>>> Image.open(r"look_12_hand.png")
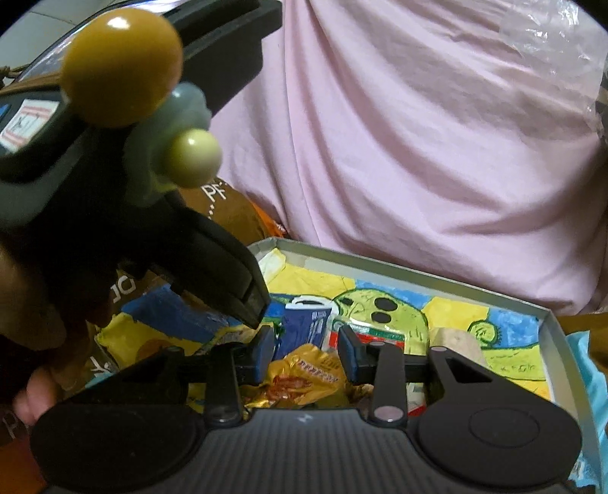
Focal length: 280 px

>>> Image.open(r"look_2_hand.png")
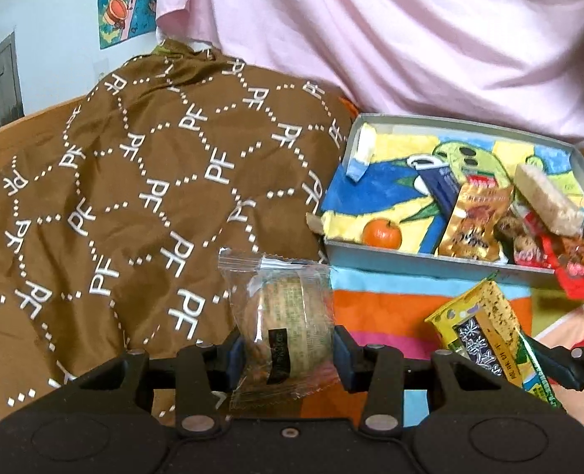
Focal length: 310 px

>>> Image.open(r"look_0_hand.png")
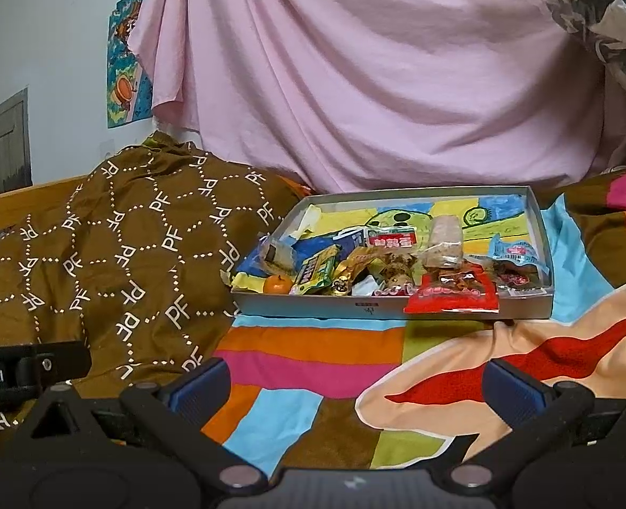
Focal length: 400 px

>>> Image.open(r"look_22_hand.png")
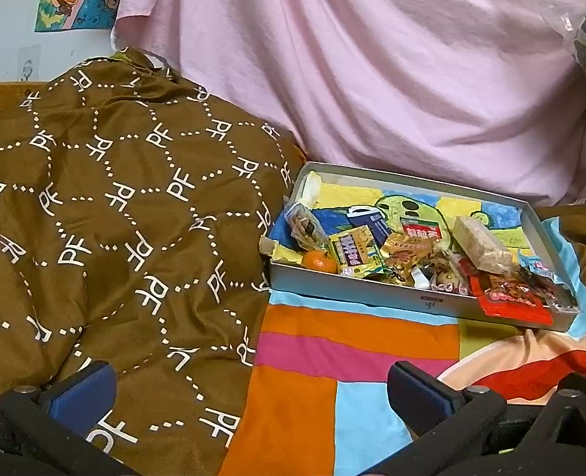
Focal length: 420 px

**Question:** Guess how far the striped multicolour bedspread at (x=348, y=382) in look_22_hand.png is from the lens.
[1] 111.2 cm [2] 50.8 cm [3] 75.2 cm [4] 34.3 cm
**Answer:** [4]

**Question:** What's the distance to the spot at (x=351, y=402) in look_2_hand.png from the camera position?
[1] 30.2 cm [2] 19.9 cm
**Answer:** [2]

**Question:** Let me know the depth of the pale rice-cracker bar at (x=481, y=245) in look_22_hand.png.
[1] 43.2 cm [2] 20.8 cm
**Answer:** [1]

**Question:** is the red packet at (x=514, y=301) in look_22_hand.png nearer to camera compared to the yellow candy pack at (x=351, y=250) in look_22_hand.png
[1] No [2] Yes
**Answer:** [2]

